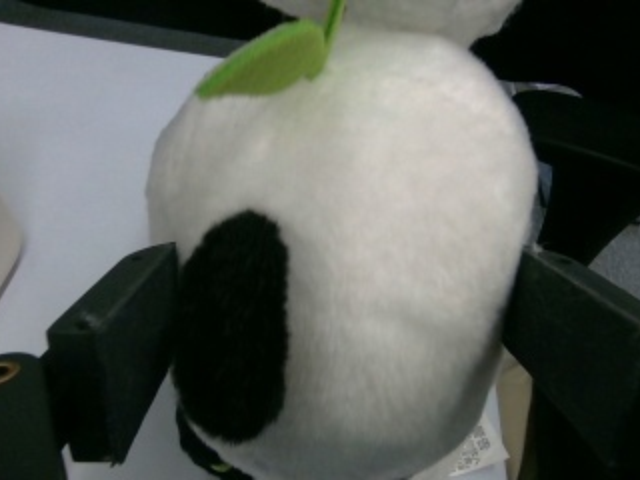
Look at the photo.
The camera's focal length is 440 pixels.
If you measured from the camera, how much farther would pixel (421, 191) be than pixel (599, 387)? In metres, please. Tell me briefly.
Pixel (421, 191) is farther from the camera than pixel (599, 387) by 0.026 m.
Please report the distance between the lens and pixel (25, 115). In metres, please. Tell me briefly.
From the lens, pixel (25, 115) is about 0.359 m away.
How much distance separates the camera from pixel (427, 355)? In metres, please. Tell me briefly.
The estimated depth of pixel (427, 355) from the camera is 0.101 m.
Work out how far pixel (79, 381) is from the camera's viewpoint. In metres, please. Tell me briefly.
Seen from the camera, pixel (79, 381) lies at a depth of 0.064 m.
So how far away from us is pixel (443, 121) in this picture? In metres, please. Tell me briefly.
The depth of pixel (443, 121) is 0.103 m.
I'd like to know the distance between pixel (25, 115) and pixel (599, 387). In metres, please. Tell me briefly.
The vector from pixel (25, 115) to pixel (599, 387) has a length of 0.434 m.
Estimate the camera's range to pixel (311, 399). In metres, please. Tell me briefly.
Pixel (311, 399) is at a depth of 0.100 m.
